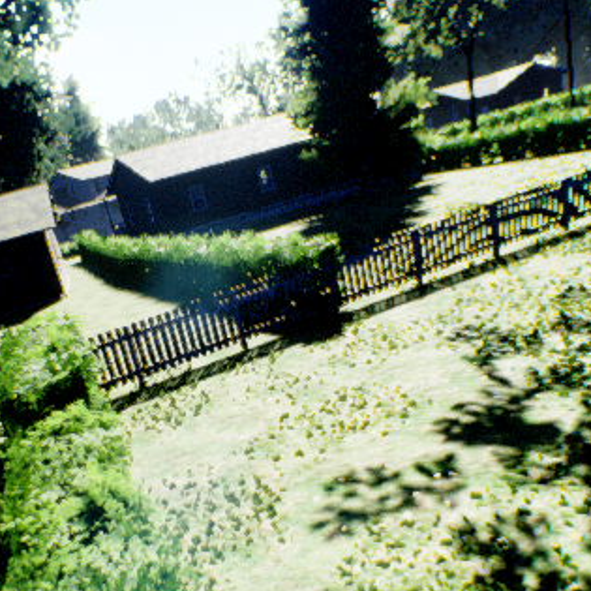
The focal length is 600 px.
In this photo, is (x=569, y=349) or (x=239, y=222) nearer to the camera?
(x=569, y=349)

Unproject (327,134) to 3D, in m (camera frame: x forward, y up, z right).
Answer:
(40.61, 9.92, 1.65)

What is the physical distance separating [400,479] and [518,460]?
1300 mm

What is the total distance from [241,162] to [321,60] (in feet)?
24.8

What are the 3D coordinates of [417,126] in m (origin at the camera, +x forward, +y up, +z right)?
(41.90, 10.39, 7.31)

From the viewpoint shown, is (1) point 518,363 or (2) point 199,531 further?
(1) point 518,363

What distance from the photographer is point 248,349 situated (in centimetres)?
1362

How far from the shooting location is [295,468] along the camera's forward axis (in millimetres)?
7846

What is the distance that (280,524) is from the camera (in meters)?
6.62

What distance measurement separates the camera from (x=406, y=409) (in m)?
8.91

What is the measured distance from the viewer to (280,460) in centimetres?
812

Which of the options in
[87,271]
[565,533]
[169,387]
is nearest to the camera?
[565,533]

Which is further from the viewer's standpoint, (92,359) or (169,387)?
(169,387)

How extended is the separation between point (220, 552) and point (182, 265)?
16864 millimetres

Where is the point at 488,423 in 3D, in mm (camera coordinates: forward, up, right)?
(8148, -1705, 2431)

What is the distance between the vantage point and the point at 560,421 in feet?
25.8

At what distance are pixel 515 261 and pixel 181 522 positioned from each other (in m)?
11.9

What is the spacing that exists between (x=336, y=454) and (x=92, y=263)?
3748cm

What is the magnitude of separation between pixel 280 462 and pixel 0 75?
24.4 meters

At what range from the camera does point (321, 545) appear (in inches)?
241

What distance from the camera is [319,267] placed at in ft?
47.9

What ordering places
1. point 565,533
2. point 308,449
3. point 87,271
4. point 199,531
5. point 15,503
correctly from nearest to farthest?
point 15,503 < point 565,533 < point 199,531 < point 308,449 < point 87,271

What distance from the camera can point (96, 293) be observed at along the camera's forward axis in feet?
93.3
